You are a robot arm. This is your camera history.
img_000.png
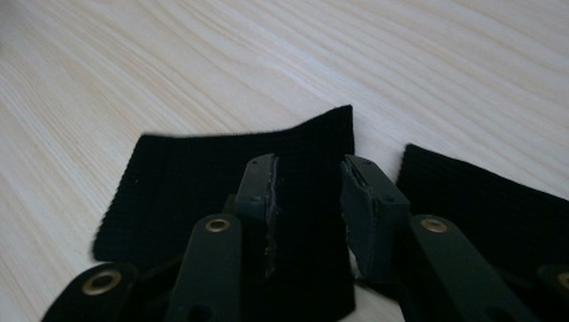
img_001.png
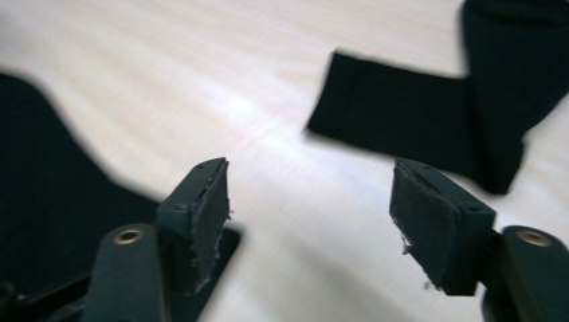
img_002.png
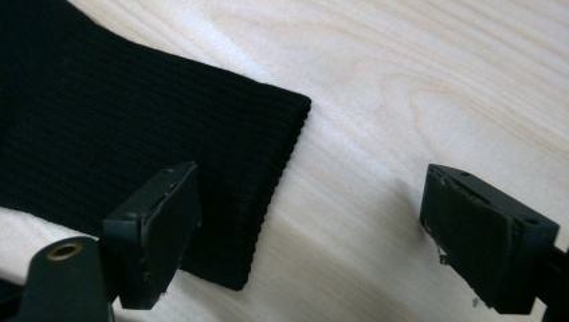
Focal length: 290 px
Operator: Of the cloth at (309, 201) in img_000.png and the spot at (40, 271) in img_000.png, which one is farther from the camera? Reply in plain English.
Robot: For the spot at (40, 271) in img_000.png versus the cloth at (309, 201) in img_000.png, the deeper object is the spot at (40, 271) in img_000.png.
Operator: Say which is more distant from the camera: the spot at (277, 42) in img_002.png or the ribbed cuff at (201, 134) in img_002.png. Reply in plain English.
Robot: Of the spot at (277, 42) in img_002.png and the ribbed cuff at (201, 134) in img_002.png, the one farther from the camera is the spot at (277, 42) in img_002.png.
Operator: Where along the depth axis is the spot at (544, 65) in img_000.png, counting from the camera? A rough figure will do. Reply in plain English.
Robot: The depth of the spot at (544, 65) in img_000.png is 0.15 m.
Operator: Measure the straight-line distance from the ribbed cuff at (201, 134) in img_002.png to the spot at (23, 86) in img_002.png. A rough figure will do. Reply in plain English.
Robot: The Euclidean distance from the ribbed cuff at (201, 134) in img_002.png to the spot at (23, 86) in img_002.png measures 0.07 m.
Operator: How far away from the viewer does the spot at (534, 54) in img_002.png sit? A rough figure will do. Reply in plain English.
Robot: The spot at (534, 54) in img_002.png appears at a camera distance of 0.12 m.
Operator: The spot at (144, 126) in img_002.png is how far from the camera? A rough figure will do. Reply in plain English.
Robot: From where the picture was taken, the spot at (144, 126) in img_002.png is about 0.09 m away.
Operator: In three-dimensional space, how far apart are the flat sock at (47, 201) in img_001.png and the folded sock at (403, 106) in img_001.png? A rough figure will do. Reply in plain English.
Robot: The vector from the flat sock at (47, 201) in img_001.png to the folded sock at (403, 106) in img_001.png has a length of 0.23 m.
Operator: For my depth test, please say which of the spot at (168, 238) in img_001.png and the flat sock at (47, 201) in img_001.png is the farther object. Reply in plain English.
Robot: Between the spot at (168, 238) in img_001.png and the flat sock at (47, 201) in img_001.png, the one lying at greater depth is the flat sock at (47, 201) in img_001.png.
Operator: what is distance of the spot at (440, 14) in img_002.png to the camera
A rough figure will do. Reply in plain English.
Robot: The depth of the spot at (440, 14) in img_002.png is 0.12 m.
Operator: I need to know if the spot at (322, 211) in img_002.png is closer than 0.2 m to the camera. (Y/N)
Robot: Y
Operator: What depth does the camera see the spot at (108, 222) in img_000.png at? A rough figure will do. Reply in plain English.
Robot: Seen from the camera, the spot at (108, 222) in img_000.png lies at a depth of 0.17 m.
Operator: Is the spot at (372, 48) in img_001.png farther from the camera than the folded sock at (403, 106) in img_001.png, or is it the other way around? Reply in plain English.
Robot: Between the folded sock at (403, 106) in img_001.png and the spot at (372, 48) in img_001.png, the one that lies farther from the camera is the spot at (372, 48) in img_001.png.
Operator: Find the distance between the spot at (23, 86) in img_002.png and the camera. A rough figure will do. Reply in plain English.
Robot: From the lens, the spot at (23, 86) in img_002.png is about 0.10 m away.
